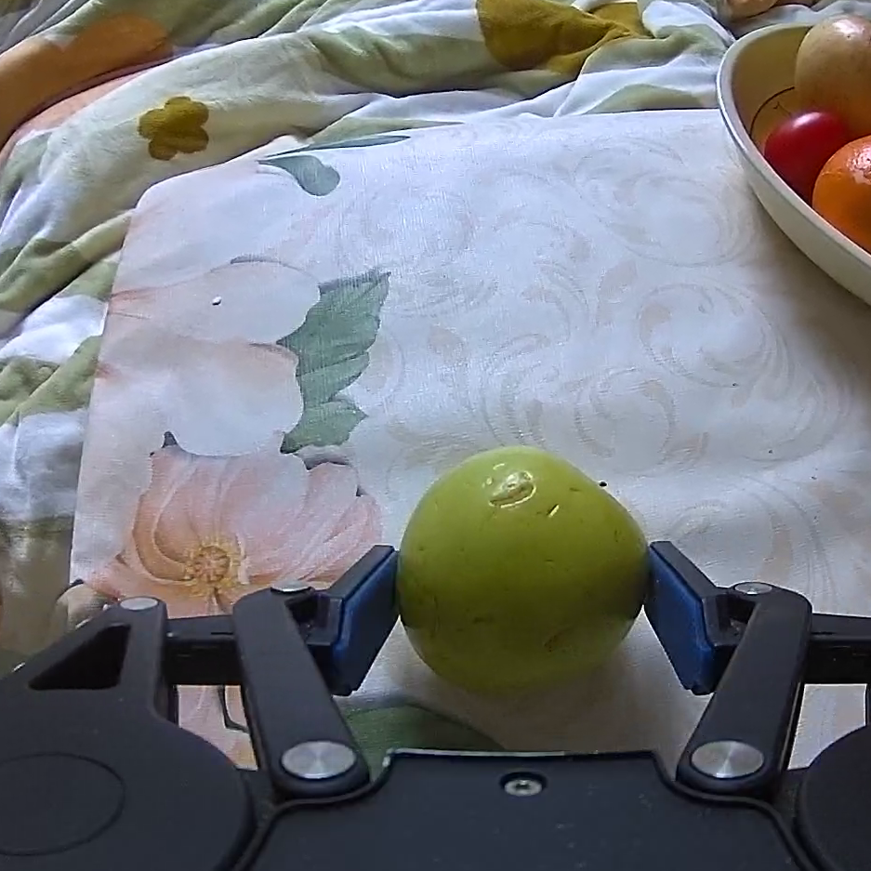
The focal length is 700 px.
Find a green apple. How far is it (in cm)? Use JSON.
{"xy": [521, 560], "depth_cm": 12.3}
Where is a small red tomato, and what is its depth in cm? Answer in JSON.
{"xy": [810, 138], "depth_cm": 22.5}
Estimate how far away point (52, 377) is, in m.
0.404
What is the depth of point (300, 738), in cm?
6.5
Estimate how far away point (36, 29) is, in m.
0.547
